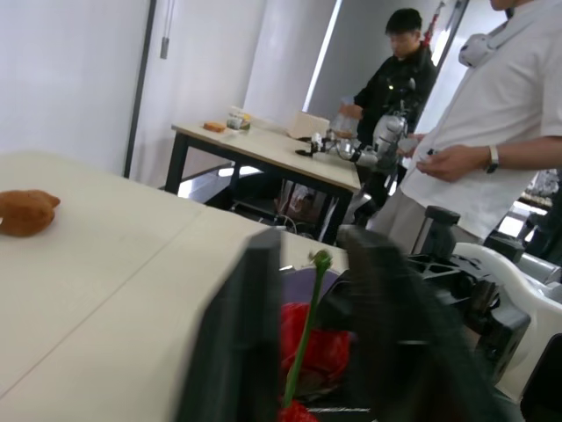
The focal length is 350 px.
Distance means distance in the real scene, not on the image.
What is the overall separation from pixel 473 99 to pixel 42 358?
105.0 centimetres

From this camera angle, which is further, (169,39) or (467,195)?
(169,39)

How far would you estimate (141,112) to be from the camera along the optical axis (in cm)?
125.8

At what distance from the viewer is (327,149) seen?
166.4 cm

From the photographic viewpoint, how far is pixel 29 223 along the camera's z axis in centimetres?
42.6

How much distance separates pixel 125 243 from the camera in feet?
1.61

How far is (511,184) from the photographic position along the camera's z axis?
88.5 centimetres

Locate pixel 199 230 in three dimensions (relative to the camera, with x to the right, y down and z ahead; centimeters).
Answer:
(-14.3, 3.5, 59.9)

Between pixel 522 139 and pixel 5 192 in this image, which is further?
pixel 522 139

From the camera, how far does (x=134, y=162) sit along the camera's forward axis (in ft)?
4.30

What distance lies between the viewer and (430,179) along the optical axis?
96.1cm

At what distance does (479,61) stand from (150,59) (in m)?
1.05

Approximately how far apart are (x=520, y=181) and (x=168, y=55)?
1258mm

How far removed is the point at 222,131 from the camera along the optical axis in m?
1.48

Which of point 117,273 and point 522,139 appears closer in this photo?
point 117,273

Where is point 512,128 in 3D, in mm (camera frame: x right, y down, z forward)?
(594, -211, 880)

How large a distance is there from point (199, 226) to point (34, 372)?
14.01 inches
